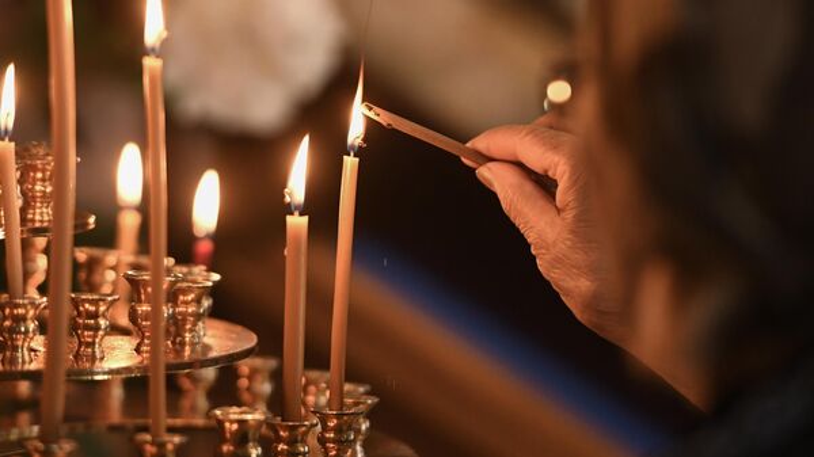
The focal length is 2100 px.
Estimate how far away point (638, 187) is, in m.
0.894
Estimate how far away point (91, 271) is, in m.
1.397
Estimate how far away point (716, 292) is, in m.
0.851
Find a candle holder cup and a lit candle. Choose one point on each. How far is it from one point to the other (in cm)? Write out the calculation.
Candle holder cup: pixel (145, 304), depth ~ 110.0 cm
Lit candle: pixel (345, 248), depth ~ 104.8 cm
Offset in the image plane ~ 11.0 cm
Depth offset = 110.0 - 104.8 = 5.2 cm
Total distance = sqrt(offset in the image plane**2 + depth offset**2) = sqrt(11.0**2 + 5.2**2) = 12.2 cm
